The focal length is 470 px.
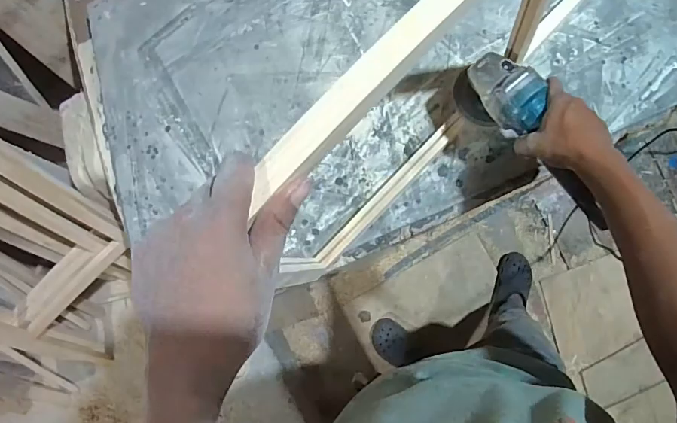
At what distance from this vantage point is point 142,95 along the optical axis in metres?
0.714

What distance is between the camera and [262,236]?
0.255 m

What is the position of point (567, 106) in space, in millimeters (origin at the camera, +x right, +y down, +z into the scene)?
(241, -112, 445)

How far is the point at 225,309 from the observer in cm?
22.8

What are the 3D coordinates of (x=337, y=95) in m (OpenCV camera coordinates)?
(-0.001, -0.064, 0.254)

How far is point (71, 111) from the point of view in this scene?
76.2 cm

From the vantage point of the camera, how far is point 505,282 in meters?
1.236

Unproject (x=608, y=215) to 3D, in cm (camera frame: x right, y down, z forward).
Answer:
(24.9, 0.3, 38.2)

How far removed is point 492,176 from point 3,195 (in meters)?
0.754

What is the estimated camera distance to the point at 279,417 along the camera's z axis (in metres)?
1.023

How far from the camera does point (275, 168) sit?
0.258 metres

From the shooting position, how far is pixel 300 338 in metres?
1.280

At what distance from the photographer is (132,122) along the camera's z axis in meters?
0.715
